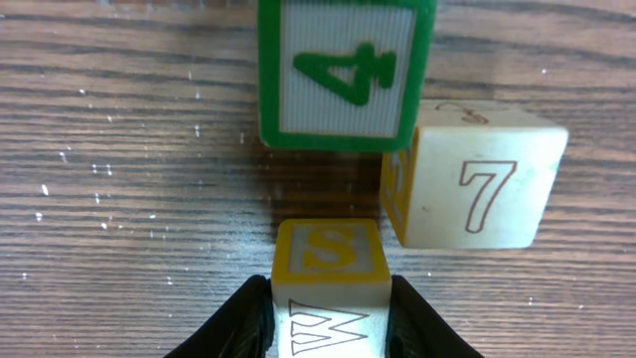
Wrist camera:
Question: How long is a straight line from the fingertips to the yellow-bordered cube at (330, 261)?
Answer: 1.5 cm

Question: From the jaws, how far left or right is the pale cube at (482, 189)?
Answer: 3.5 cm right

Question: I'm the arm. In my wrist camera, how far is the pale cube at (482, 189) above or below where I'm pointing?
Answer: 4.1 cm up

